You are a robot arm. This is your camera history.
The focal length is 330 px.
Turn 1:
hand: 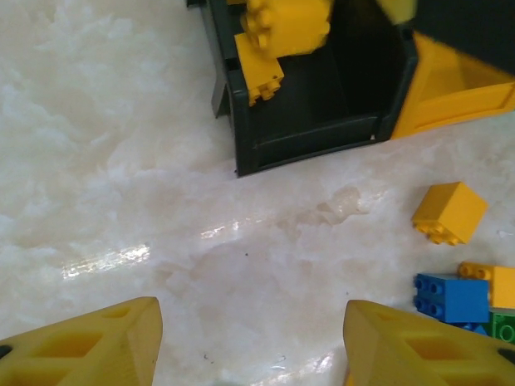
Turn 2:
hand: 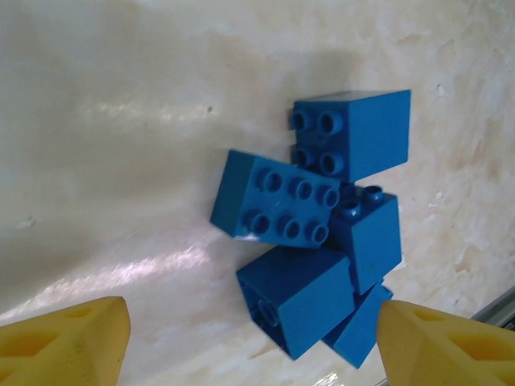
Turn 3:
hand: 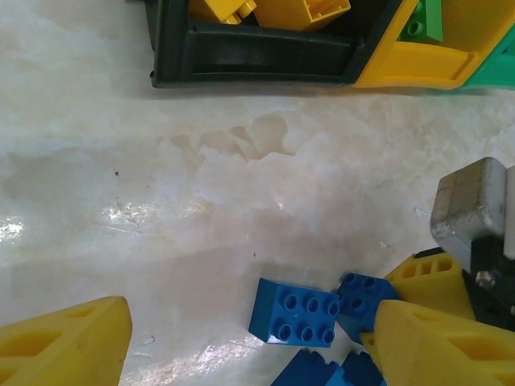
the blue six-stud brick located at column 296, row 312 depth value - 182 millimetres
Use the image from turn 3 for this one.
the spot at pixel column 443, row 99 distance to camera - 303 millimetres
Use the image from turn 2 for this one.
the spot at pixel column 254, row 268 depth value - 147 millimetres
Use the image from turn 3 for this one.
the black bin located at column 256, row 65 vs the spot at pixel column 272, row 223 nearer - the black bin located at column 256, row 65
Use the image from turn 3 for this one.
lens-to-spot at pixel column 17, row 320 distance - 132 millimetres
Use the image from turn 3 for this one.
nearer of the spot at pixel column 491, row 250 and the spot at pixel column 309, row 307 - the spot at pixel column 491, row 250
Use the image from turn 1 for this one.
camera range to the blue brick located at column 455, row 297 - 247 millimetres
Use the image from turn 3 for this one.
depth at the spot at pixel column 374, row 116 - 252 millimetres
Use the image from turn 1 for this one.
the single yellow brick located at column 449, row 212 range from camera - 254 millimetres
